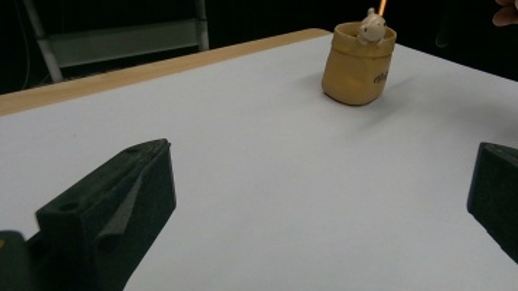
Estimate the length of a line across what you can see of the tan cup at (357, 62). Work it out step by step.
Actual span ≈ 10.7 cm
Opposite edges: (347, 105), (372, 7)
Apparent span = √((372 - 347)² + (105 - 7)²) = 101 px
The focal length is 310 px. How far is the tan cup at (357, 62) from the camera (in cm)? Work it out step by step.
Depth = focal length × actual span / apparent span = 310 × 10.7 / 101 = 32.8 cm
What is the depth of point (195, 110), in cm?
33.5
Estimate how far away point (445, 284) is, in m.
0.188
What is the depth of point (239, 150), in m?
0.283
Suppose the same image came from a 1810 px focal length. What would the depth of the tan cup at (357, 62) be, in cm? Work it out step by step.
Depth = focal length × actual span / apparent span = 1810 × 10.7 / 101 = 191.8 cm
